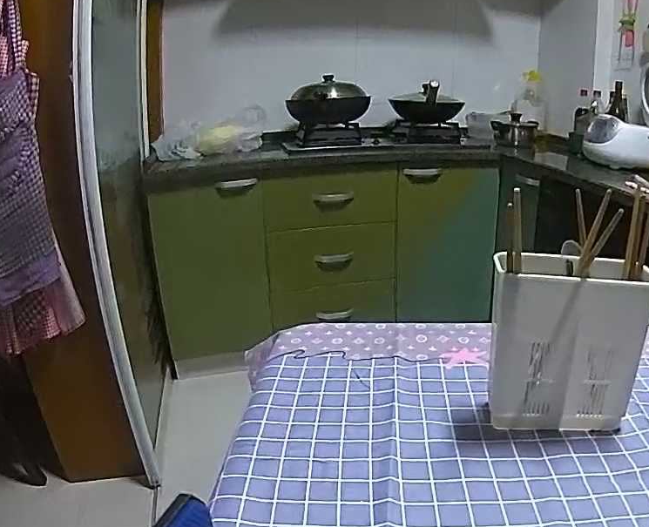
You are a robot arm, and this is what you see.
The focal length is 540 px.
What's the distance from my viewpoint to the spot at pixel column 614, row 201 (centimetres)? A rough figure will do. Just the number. 128
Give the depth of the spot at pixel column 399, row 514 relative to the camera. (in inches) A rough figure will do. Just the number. 15
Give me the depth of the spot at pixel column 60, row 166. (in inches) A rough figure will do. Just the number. 46
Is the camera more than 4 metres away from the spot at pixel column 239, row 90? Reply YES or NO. NO
